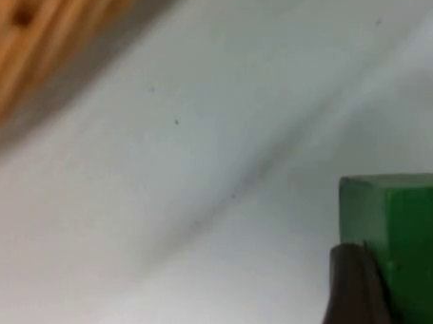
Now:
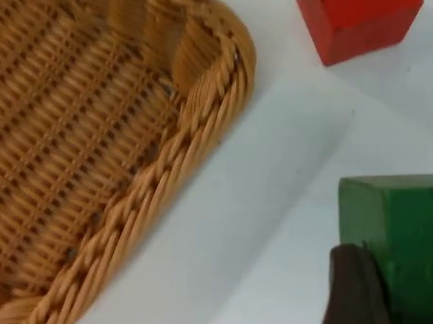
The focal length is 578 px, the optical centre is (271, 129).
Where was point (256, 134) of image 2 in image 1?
out of view
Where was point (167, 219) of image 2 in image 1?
[116, 59]
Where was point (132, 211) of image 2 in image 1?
[11, 24]
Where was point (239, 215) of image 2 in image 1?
[250, 78]
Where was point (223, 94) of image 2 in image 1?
out of view
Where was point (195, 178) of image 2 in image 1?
out of view
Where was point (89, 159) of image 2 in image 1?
out of view
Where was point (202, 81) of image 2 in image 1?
out of view
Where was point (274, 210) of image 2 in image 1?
[315, 83]
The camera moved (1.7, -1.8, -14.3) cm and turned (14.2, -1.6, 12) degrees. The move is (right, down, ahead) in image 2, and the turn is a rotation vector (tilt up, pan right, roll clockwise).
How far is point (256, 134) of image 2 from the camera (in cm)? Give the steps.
Same point in image 1: out of view, so can't triangulate
Depth by eye ≈ 31.8 cm
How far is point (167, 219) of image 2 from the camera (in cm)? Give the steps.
Same point in image 1: (116, 59)
Lens distortion: small
With the camera's turn undone = (116, 59) rotated by (-14.2, 1.6, -12) degrees = (136, 234)
Disparity in x = 136 - 167 = -31 px
Pixels from centre = 136 - 271 = -135 px
Depth = (focal length × move right - pixels from centre × move ahead) / disparity = (578 × 1.7 - (-135) × (-14.3)) / (-31) = (982.6 - 1930.5) / (-31) = -947.9 / (-31) = 30.6 cm
